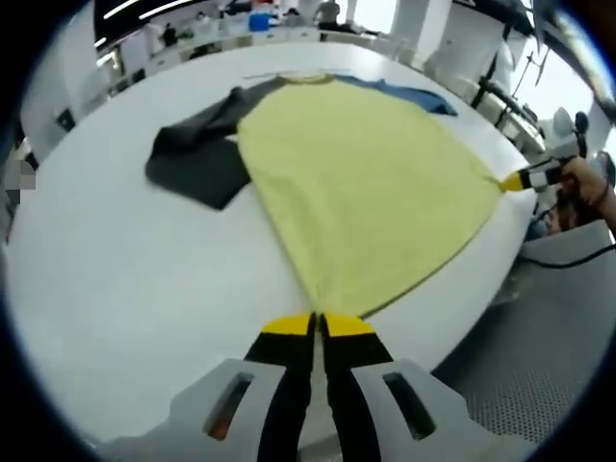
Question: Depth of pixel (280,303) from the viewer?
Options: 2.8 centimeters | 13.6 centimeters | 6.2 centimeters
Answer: 13.6 centimeters

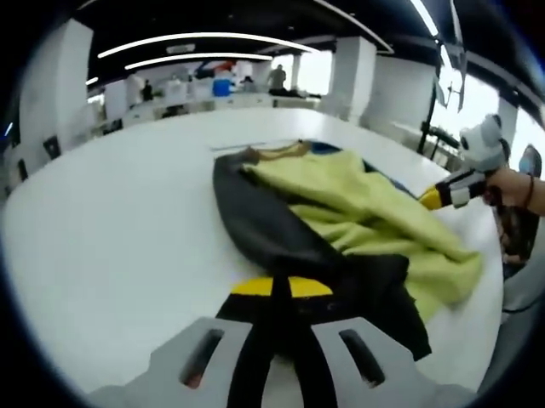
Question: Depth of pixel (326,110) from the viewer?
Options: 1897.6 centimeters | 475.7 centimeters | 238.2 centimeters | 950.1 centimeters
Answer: 238.2 centimeters

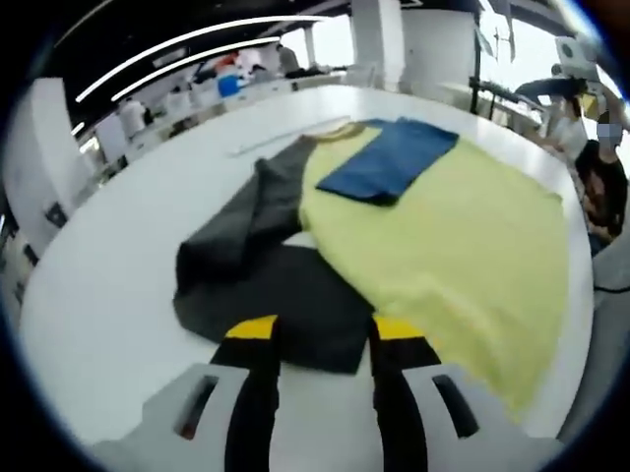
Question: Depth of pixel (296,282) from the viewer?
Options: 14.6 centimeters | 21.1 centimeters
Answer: 14.6 centimeters

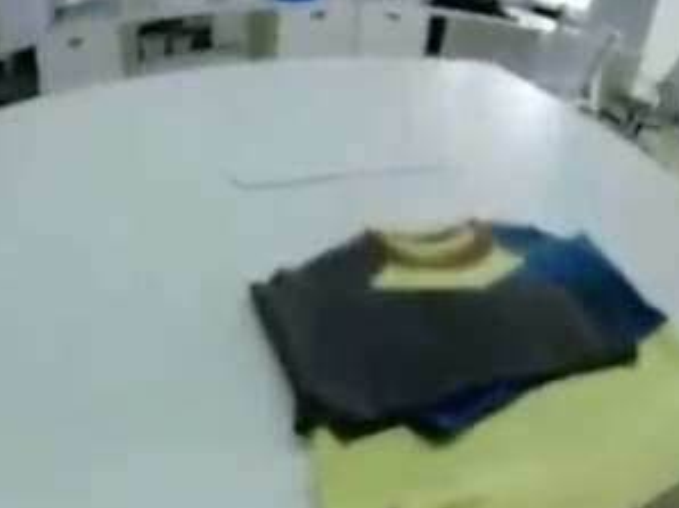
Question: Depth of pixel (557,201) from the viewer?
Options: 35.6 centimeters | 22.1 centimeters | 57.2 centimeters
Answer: 57.2 centimeters

